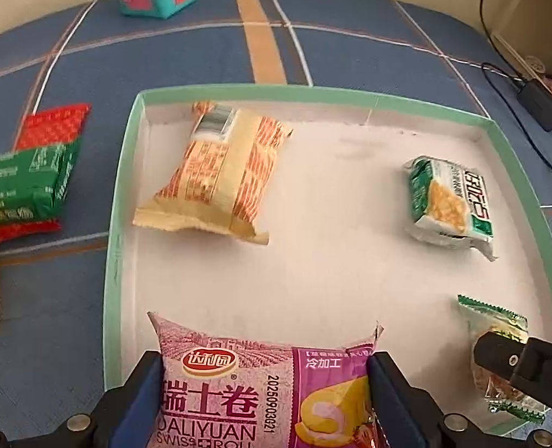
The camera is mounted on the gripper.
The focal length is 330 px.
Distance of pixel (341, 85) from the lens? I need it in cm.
Approximately 27 centimeters
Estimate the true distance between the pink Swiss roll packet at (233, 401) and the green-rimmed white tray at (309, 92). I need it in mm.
Approximately 199 millimeters
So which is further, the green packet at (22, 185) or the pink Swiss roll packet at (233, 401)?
The green packet
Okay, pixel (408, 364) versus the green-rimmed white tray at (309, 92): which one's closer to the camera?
Pixel (408, 364)
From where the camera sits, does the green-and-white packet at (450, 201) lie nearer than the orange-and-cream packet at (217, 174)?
Nope
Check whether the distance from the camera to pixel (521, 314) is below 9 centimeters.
Nope
